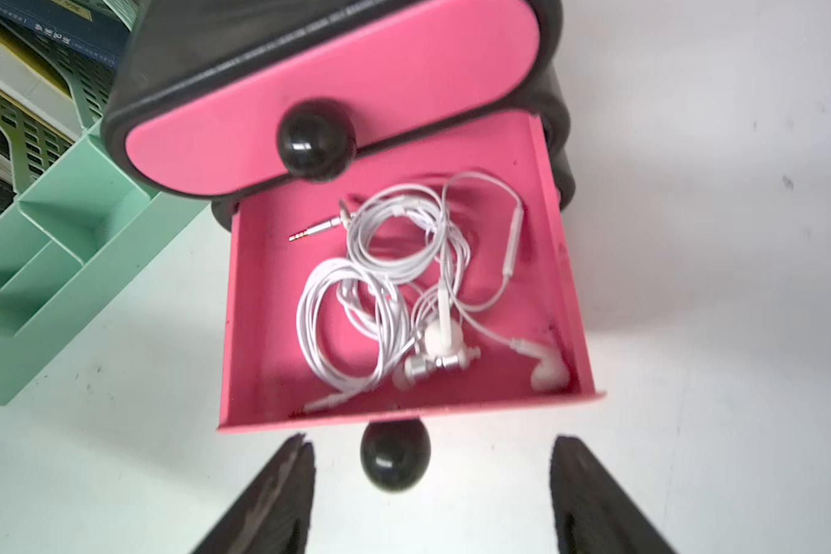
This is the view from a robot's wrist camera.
### Checking alignment with the white wired earphones at (392, 291): does the arm go left or right?
left

### Would the white wired earphones at (392, 291) remain out ahead of the end effector after it moves 16 centimeters forward? Reply YES or NO.
NO.

